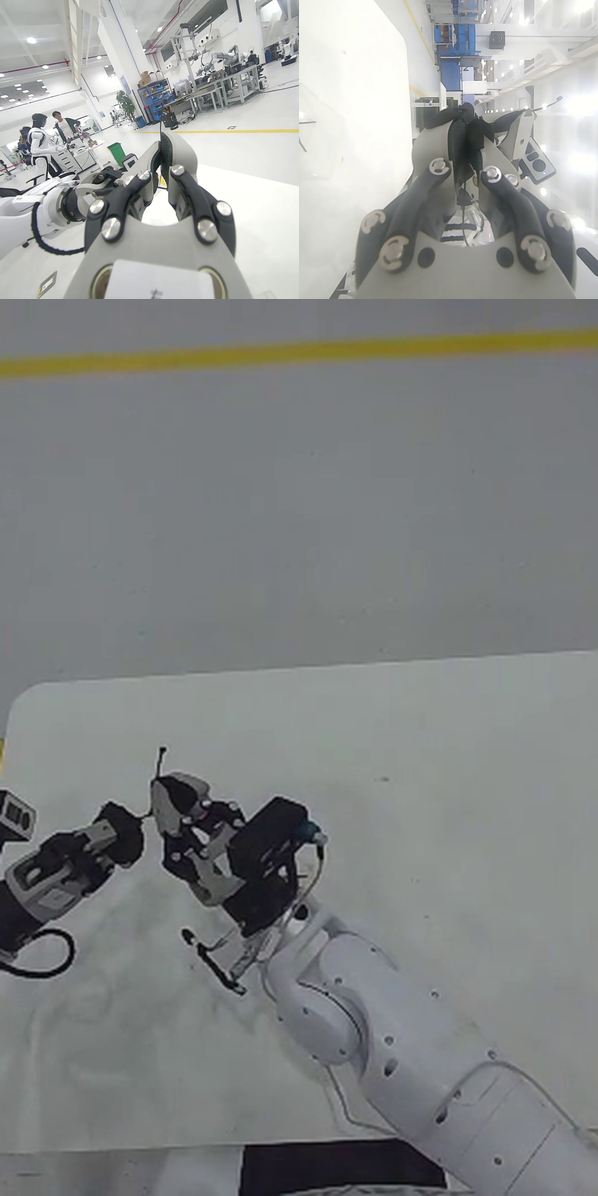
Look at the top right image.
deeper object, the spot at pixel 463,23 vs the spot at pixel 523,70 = The spot at pixel 523,70.
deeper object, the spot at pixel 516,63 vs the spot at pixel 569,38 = The spot at pixel 516,63.
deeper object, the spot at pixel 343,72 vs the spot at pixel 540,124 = The spot at pixel 540,124.
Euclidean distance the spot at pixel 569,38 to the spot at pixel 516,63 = 1.8 meters.
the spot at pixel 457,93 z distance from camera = 4.8 meters.
